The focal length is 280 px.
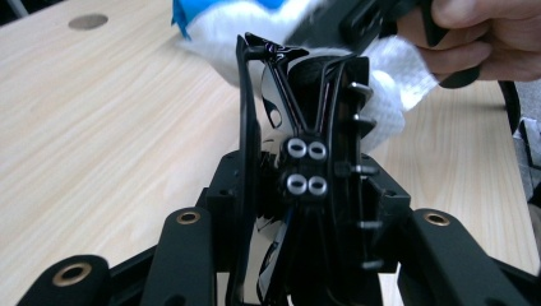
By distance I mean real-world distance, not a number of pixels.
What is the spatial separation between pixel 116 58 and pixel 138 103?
0.312ft

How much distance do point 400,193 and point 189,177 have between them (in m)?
0.17

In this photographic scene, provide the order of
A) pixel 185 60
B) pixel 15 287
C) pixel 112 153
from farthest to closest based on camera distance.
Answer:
pixel 185 60
pixel 112 153
pixel 15 287

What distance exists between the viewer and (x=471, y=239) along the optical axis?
0.06m

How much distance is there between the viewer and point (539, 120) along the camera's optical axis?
0.27 meters

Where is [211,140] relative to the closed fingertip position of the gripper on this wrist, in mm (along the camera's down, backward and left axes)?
(-18, -126, 61)

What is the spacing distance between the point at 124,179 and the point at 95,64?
0.583ft

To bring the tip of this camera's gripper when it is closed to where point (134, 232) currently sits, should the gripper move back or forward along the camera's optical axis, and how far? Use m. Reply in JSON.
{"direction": "forward", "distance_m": 0.070}

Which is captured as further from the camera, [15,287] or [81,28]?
[81,28]

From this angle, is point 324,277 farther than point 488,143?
No

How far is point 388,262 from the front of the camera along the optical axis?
0.08m

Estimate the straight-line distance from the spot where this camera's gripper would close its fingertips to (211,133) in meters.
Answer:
0.15

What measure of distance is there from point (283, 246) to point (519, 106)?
0.33m

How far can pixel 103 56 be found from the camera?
321 mm

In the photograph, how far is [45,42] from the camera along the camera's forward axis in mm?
337

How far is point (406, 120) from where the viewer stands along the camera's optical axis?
26.4 centimetres

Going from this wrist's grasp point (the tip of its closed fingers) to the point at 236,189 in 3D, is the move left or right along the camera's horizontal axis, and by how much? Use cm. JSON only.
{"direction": "left", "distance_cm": 1.9}

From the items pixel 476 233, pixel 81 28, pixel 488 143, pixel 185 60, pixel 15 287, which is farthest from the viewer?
pixel 81 28

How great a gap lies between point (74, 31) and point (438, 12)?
1.373ft

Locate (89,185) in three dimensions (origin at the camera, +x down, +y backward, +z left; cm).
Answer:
(2.4, -20.6, 13.6)

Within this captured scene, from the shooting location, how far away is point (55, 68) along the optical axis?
11.93 inches

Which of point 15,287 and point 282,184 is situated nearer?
point 282,184

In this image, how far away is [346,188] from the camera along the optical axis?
2.79 inches

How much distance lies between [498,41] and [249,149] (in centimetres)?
16.7

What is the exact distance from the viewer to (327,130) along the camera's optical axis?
0.229 ft

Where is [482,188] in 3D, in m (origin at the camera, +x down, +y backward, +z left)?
(0.027, -0.215, -0.166)

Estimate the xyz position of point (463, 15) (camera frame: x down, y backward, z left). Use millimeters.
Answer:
(-56, -113, -79)
